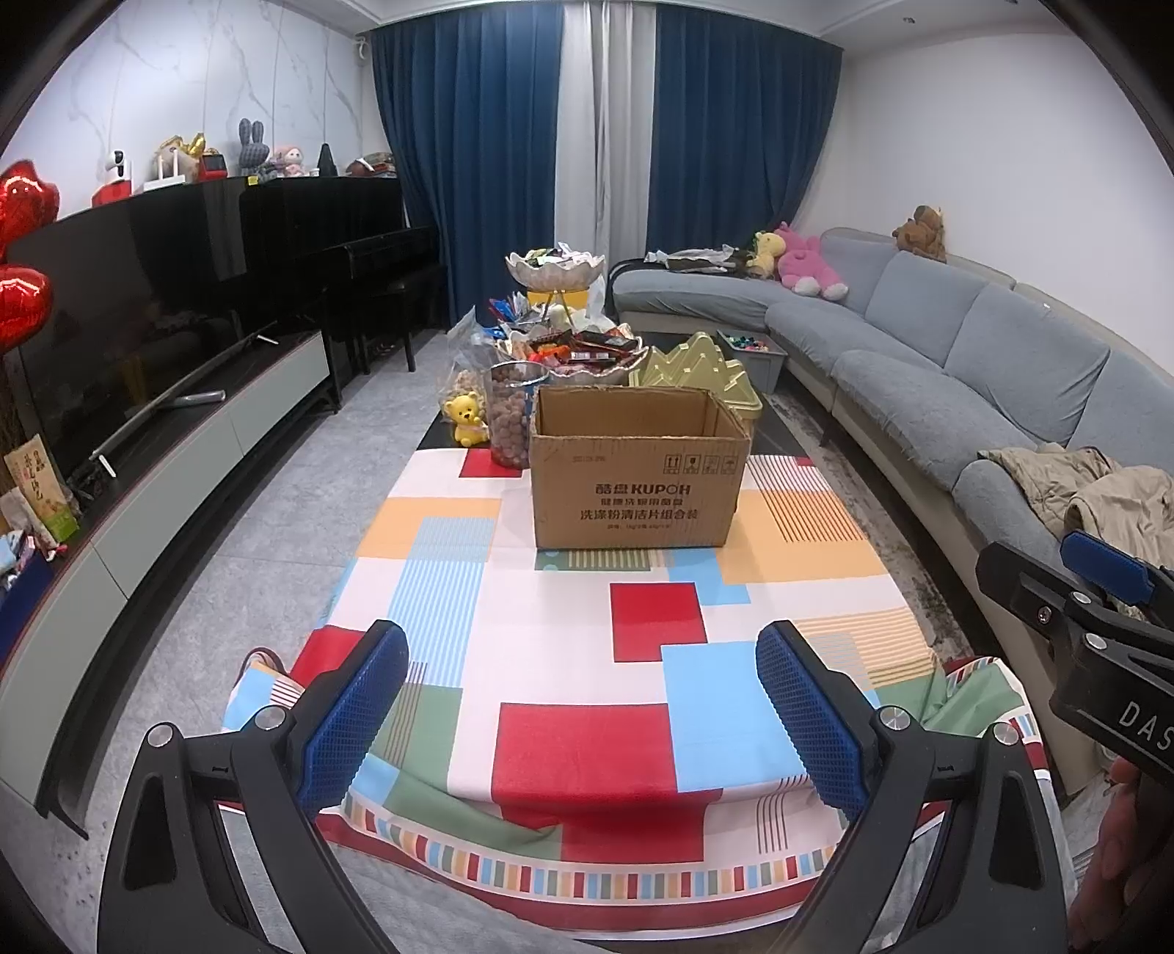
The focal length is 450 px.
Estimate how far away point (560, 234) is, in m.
2.406
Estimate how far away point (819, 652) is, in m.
0.406
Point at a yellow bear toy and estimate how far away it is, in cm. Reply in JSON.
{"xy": [467, 419], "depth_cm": 70.5}
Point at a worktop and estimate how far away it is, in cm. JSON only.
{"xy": [588, 646], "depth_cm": 42.6}
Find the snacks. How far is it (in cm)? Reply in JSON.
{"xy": [580, 349], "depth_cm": 75.0}
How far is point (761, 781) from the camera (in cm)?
30.4
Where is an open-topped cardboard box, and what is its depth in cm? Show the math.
Location: (639, 478)
Opposite edges: (530, 468), (744, 468)
Apparent span = 744 - 530 = 214 px
Actual span ≈ 22.8 cm
Distance = focal length * actual span / apparent span = 450 * 22.8 / 214 = 47.9 cm
